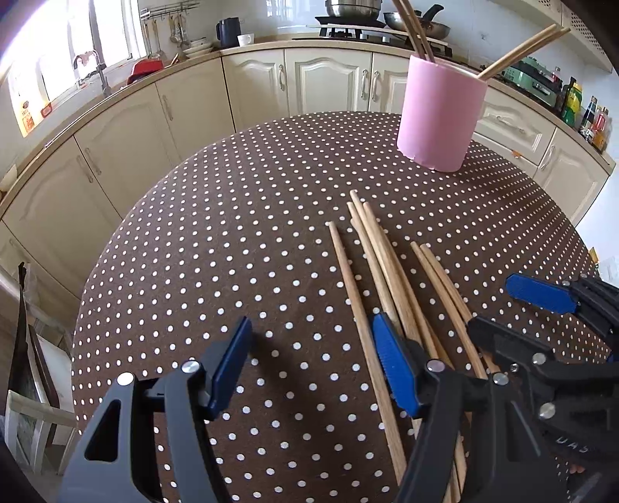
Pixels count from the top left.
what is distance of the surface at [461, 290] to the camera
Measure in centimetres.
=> Somewhere near 14.0 centimetres.
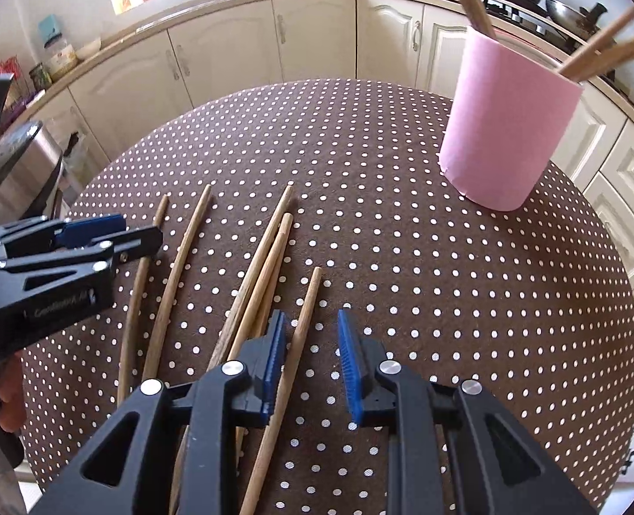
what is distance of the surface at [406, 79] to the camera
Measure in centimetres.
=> Somewhere near 98.2 centimetres.
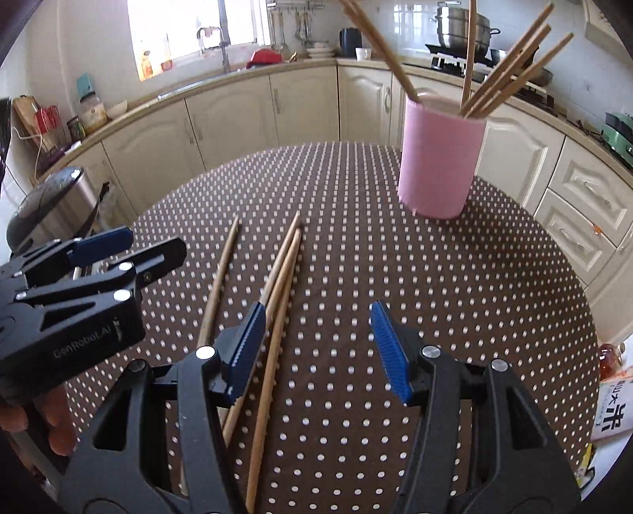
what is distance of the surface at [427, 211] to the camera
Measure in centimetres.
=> Somewhere near 23.2 centimetres.
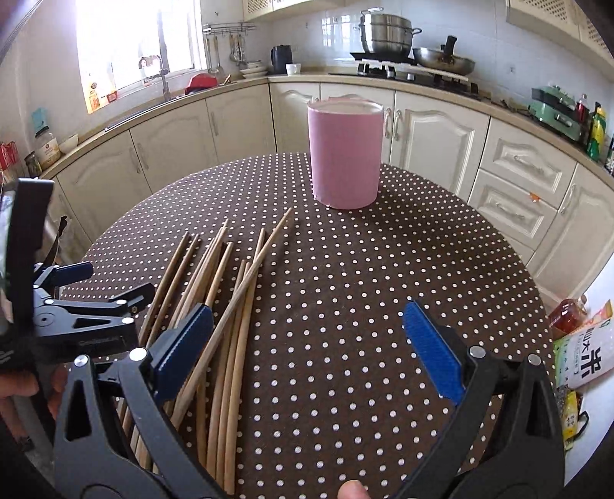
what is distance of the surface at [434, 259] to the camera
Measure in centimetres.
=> Somewhere near 19.4 centimetres.
